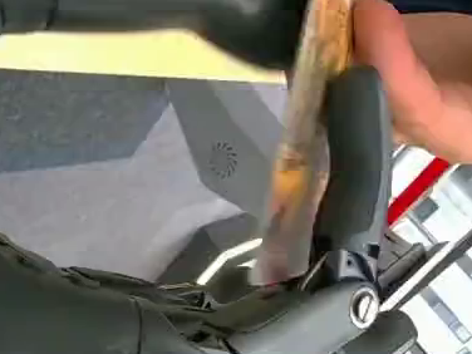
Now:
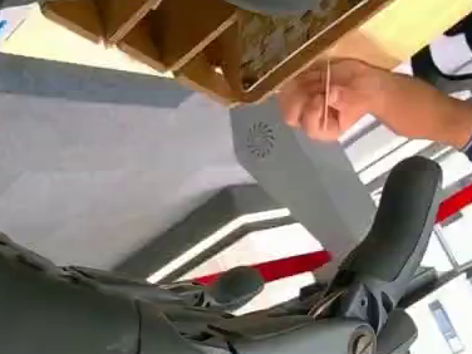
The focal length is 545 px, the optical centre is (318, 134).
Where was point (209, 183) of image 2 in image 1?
[183, 229]
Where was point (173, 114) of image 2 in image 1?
[132, 162]
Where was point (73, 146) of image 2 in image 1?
[36, 217]
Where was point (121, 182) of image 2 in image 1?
[93, 246]
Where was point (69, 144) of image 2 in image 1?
[32, 217]
